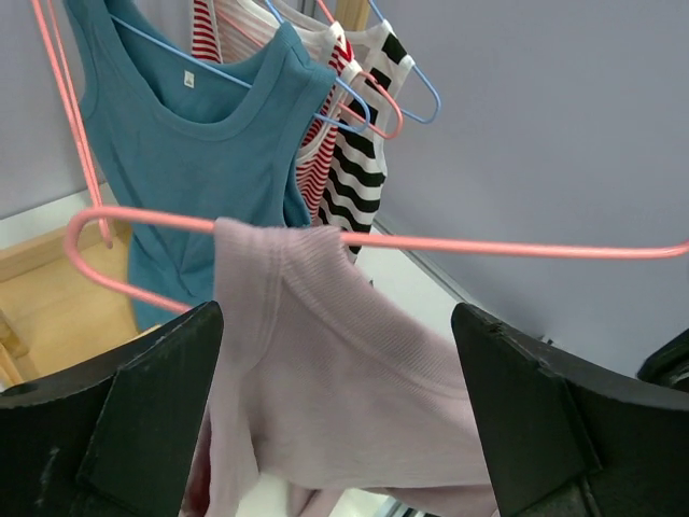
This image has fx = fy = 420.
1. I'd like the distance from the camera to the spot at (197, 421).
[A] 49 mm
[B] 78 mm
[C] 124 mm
[C] 124 mm
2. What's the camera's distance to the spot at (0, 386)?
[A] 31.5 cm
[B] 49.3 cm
[B] 49.3 cm
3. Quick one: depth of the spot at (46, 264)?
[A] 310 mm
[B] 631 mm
[B] 631 mm
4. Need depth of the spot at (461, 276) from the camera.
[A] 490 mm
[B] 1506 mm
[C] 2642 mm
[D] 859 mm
[D] 859 mm
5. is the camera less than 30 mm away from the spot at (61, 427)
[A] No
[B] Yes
[A] No
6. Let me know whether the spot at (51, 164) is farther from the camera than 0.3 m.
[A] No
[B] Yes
[B] Yes
